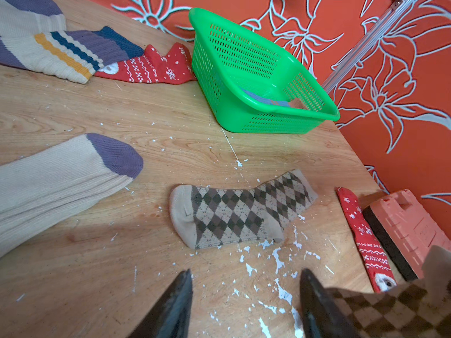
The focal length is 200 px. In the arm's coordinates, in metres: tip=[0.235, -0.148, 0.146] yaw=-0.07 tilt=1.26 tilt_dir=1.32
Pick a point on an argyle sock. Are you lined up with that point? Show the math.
Argyle sock: at (215, 217)
Spot straight below the gripper: (171, 318)
Offset right in the picture ≈ 0.032 m
Offset up in the picture ≈ 0.103 m
Picture right, in the arm's axes = (cos(yaw), sin(yaw)) = (cos(-0.07), sin(-0.07)) = (0.998, -0.070)
Picture up, in the arm's axes = (-sin(yaw), cos(yaw)) = (0.070, 0.998)
Move = offset right × picture right + offset up × picture up = 0.032 × (0.998, -0.070) + 0.103 × (0.070, 0.998) = (0.039, 0.101) m
Target = tip + move = (0.235, -0.148) + (0.039, 0.101) = (0.274, -0.047) m
Distance to move = √(0.039² + 0.101²) = 0.108 m
Lined up (within 0.02 m)? 0.108 ≥ 0.02, so no
